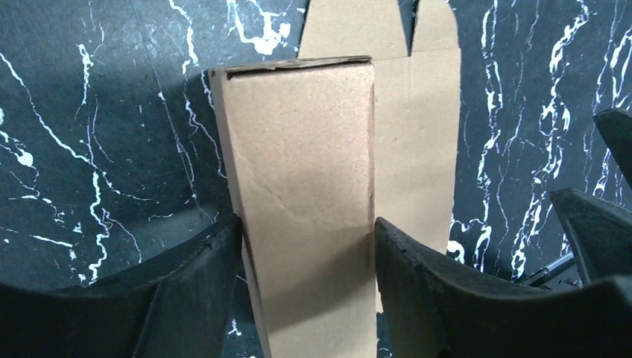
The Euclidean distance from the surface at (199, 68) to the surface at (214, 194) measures 0.073 meters.
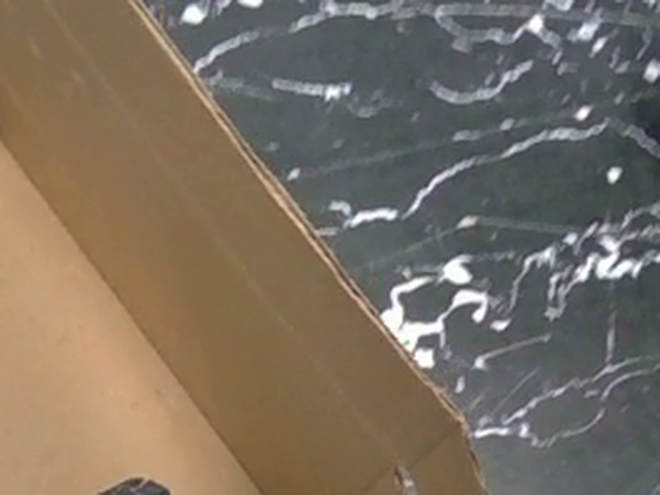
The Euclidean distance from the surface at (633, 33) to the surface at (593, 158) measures 0.058 meters.
